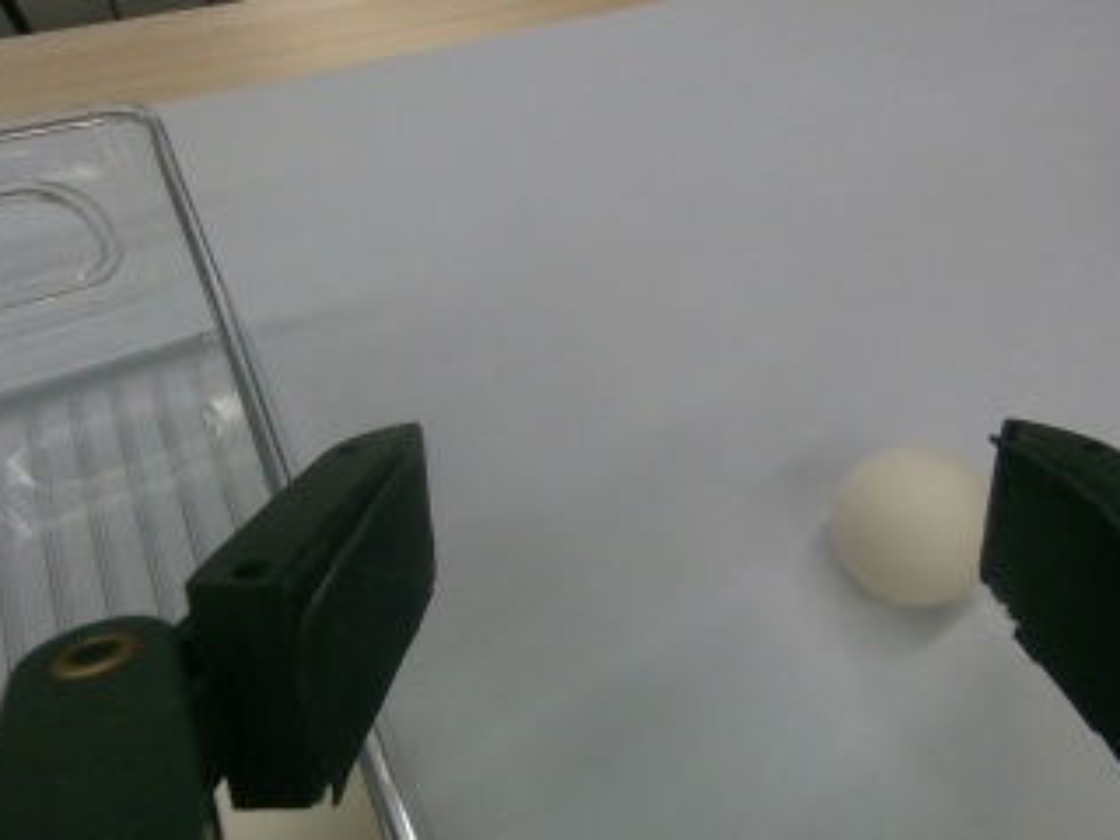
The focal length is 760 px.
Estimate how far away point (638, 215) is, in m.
0.274
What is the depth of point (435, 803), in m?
0.163
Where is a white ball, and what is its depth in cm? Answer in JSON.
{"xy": [915, 498], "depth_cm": 17.8}
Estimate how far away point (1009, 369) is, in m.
0.252
